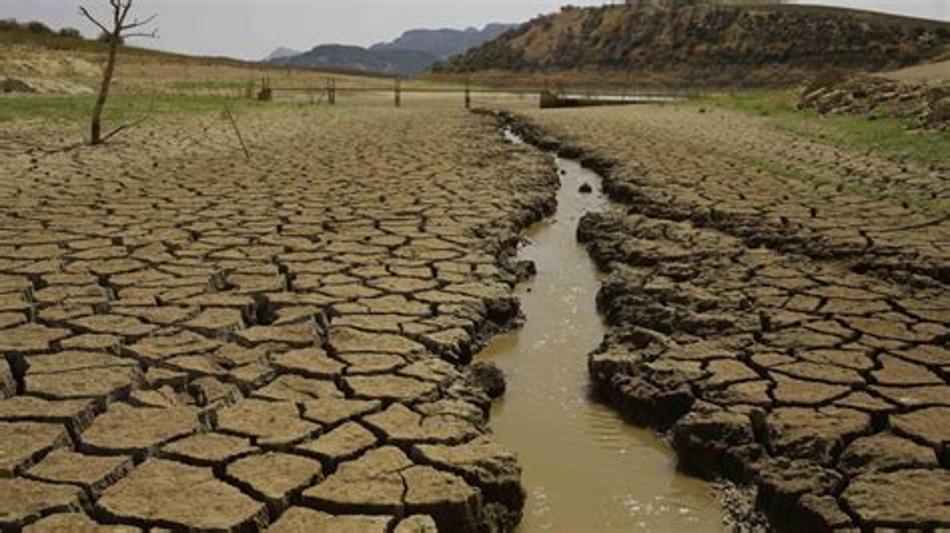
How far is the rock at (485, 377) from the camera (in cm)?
388.7
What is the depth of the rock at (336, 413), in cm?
321.7
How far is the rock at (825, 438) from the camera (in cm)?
315.4
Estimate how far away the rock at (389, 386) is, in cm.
343.8
